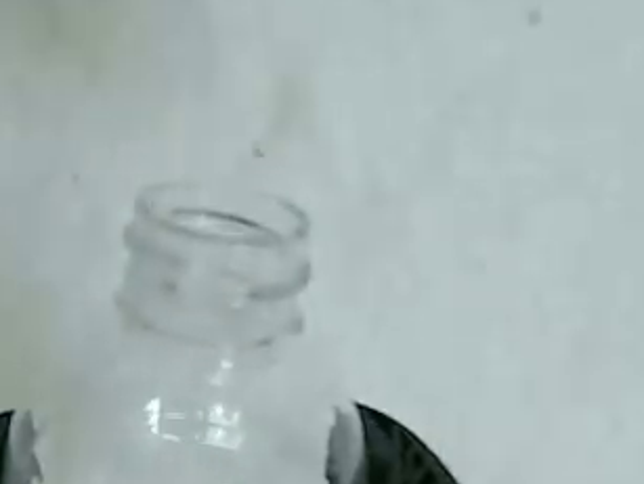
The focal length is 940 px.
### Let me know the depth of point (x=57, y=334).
Approx. 18.7 centimetres.

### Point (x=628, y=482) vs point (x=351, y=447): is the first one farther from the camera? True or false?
True.

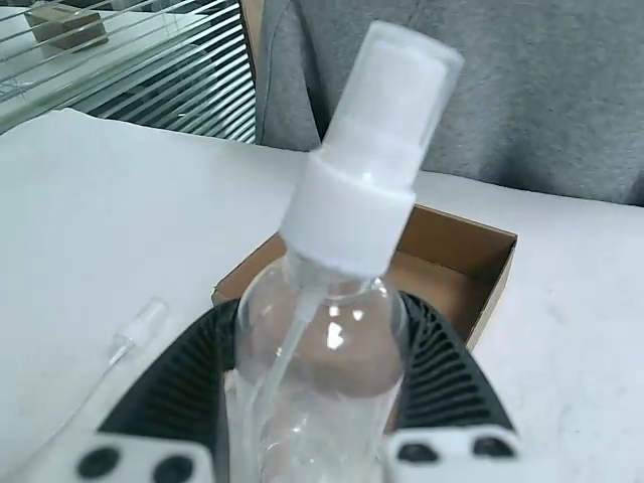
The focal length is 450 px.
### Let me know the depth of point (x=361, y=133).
Approx. 9.0 centimetres.

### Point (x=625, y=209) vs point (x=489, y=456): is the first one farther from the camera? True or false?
True.

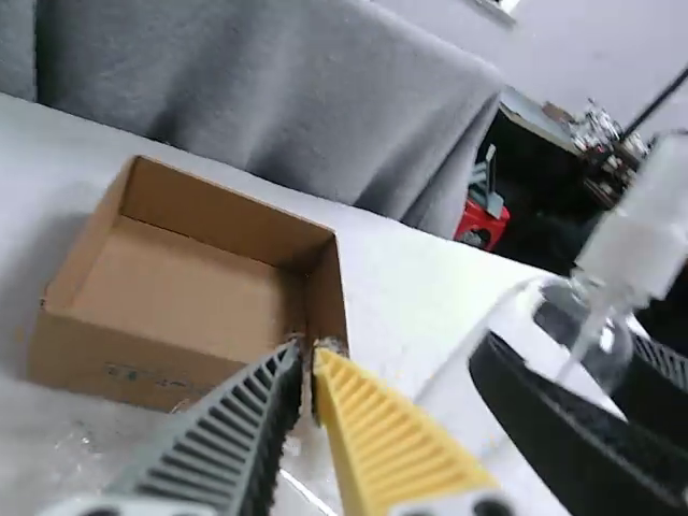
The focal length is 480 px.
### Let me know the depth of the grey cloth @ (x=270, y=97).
Approx. 48.6 centimetres.

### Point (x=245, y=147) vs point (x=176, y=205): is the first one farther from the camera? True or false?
True.

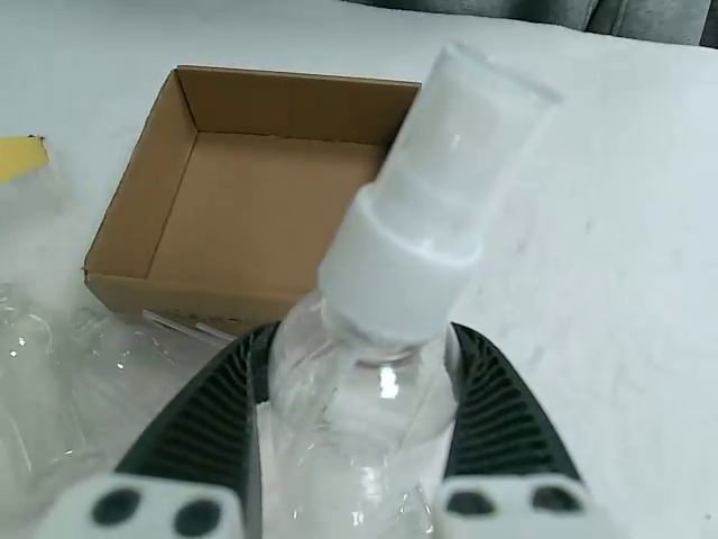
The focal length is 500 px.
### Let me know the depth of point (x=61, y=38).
Approx. 42.3 centimetres.

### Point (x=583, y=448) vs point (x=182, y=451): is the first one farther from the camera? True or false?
True.

